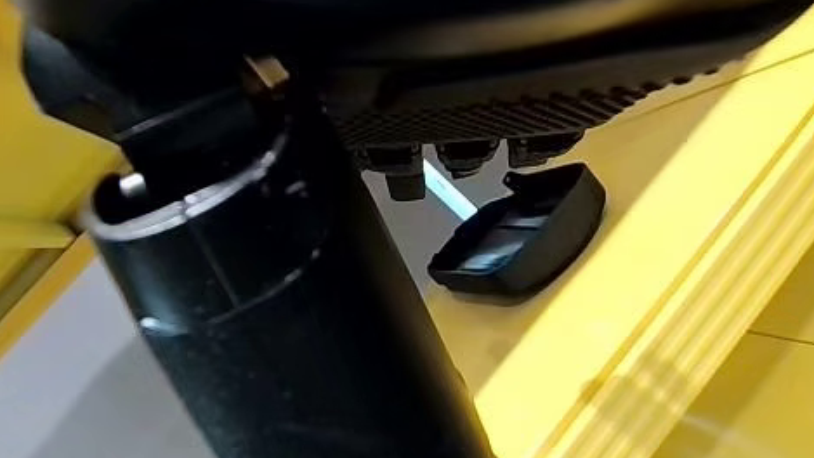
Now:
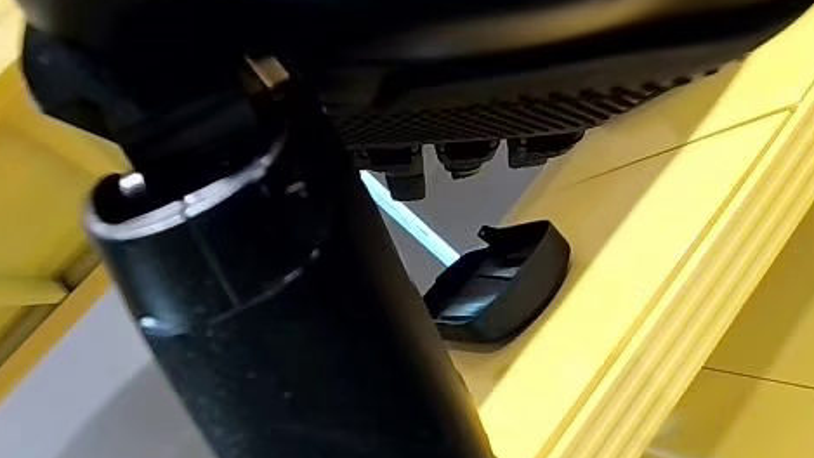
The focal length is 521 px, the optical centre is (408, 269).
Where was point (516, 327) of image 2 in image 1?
[544, 277]
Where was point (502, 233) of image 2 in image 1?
[529, 179]
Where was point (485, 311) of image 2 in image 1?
[509, 261]
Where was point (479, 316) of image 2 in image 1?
[503, 267]
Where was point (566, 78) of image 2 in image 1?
on the gripper
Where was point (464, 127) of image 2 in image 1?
on the gripper
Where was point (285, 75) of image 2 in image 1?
on the gripper
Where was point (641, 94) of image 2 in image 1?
on the gripper
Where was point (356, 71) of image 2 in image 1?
on the gripper
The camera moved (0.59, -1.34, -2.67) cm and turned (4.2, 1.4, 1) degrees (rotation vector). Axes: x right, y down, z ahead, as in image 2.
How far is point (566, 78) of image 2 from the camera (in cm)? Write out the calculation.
In image 1: it moves with the camera, so can't triangulate
Depth ≈ 6.2 cm
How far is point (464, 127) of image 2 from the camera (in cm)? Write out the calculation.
In image 1: it moves with the camera, so can't triangulate
Depth ≈ 7.4 cm
